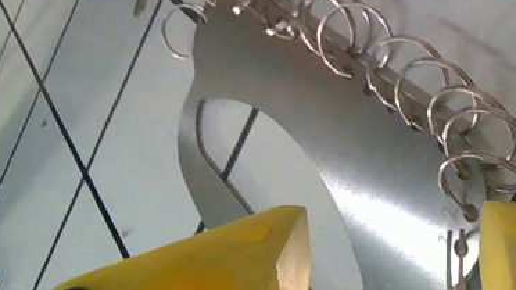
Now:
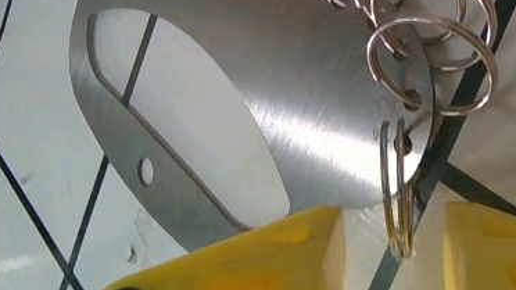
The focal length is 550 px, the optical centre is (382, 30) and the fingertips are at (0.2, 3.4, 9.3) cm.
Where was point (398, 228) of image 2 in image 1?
out of view
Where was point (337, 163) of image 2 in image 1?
[405, 256]
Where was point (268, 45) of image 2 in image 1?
[354, 150]
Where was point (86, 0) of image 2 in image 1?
[198, 87]
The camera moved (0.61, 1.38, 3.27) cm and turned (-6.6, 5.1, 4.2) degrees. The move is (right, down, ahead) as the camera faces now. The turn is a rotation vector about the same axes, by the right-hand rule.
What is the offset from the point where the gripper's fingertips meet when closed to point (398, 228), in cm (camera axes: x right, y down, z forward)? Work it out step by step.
Same point in image 1: out of view, so can't triangulate
Depth by eye ≈ 10.2 cm
Right of the camera = (x - centre x) * depth / focal length = (398 - 382) * 10.2 / 550 = 0.3 cm
Down from the camera = (y - centre y) * depth / focal length = (228 - 30) * 10.2 / 550 = 3.7 cm
Offset = (right, down, depth) - fingertips = (0.3, 3.7, 10.2) - (0.2, 3.4, 9.3) = (0.1, 0.3, 0.9) cm
Between the fingers? maybe
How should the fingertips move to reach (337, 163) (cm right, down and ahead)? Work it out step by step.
Same point in image 1: (405, 256)
Lens distortion: small
Without the rotation = (405, 256) rotated by (6.6, -5.1, -4.2) degrees = (370, 184)
Shift in x = 370 - 337 = 33 px
Pixels from centre = 370 - 382 = -12 px
Depth = (focal length * move right - pixels from centre * move ahead) / shift = (550 * 0.61 - (-12) * 3.27) / 33 = (335.5 - (-39.24)) / 33 = 374.74 / 33 = 11.4 cm
Right of the camera = (x - centre x) * depth / focal length = (337 - 382) * 11.4 / 550 = -0.9 cm
Down from the camera = (y - centre y) * depth / focal length = (163 - 30) * 11.4 / 550 = 2.8 cm
Offset = (right, down, depth) - fingertips = (-0.9, 2.8, 11.4) - (0.2, 3.4, 9.3) = (-1.1, -0.6, 2.1) cm
Between the fingers? no
